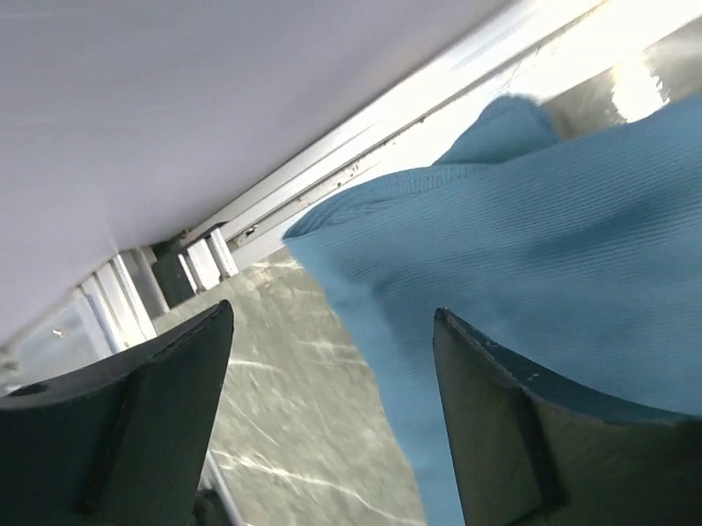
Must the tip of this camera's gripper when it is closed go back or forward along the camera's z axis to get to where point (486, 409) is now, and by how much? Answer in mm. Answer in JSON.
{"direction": "back", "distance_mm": 57}

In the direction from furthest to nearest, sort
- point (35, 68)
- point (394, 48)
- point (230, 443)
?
1. point (230, 443)
2. point (394, 48)
3. point (35, 68)

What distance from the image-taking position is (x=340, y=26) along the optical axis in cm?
15.5

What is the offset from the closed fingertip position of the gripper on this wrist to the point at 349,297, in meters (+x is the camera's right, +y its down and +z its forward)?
(0.006, -0.003, 0.049)

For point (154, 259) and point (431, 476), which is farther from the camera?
point (154, 259)

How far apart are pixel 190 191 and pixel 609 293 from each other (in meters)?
0.220

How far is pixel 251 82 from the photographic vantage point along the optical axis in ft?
0.546

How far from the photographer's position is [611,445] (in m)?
0.049

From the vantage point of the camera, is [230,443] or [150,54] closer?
[150,54]

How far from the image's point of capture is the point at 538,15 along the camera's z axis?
0.170 meters

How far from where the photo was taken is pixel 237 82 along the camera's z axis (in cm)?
16.3

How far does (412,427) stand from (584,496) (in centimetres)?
15.7

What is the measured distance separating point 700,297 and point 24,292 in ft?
1.315

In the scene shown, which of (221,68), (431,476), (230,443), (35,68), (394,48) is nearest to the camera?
(35,68)

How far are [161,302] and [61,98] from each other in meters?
0.229

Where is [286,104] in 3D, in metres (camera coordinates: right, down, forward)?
(-0.029, -0.074, 0.195)

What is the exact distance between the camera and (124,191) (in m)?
0.216

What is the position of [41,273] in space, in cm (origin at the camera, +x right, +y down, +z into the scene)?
(-21.1, 0.5, 29.1)

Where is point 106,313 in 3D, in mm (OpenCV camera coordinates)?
(-201, 40, 354)

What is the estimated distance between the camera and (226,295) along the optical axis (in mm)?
284

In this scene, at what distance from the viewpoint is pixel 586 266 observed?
165 mm

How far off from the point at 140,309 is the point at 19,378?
245 mm

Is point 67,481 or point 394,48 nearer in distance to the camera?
point 67,481

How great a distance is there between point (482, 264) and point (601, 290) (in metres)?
0.046

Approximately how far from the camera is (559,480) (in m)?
0.061

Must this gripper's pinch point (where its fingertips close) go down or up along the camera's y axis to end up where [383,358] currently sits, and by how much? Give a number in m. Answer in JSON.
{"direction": "down", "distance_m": 0.026}

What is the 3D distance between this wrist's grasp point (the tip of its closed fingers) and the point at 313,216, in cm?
5.9
